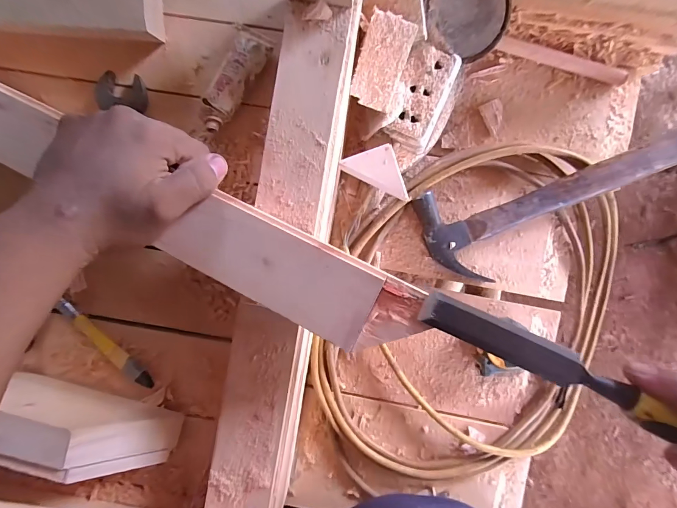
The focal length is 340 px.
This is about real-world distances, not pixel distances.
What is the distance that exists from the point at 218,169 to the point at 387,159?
0.17 meters

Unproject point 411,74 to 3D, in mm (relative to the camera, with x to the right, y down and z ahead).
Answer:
(80, -197, 372)

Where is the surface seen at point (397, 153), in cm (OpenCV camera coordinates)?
(7.0, -11.8, 39.9)

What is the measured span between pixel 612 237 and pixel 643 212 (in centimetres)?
112.1

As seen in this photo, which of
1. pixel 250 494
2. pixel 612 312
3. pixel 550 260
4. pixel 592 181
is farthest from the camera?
pixel 612 312

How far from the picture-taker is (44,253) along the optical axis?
0.703 feet

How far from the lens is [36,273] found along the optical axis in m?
0.21

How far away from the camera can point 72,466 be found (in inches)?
10.87

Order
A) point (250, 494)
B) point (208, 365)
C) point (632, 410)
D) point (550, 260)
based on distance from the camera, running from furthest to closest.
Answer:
point (550, 260), point (208, 365), point (250, 494), point (632, 410)

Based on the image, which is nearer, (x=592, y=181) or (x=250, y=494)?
(x=250, y=494)

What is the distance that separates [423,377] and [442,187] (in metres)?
0.24

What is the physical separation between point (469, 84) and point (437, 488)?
0.51 m

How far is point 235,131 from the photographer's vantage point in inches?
13.16

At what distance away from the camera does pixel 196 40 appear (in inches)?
13.29

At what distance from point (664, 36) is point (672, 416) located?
459 mm

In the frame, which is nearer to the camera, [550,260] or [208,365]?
[208,365]

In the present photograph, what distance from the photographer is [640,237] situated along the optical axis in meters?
1.23

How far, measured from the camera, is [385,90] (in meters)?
0.36

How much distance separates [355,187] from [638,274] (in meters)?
1.34

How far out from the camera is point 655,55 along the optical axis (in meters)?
0.42

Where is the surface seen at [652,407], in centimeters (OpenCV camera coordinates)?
(17.5, 8.5, 18.9)

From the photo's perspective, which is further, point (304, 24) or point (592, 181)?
point (592, 181)

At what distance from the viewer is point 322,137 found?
291mm
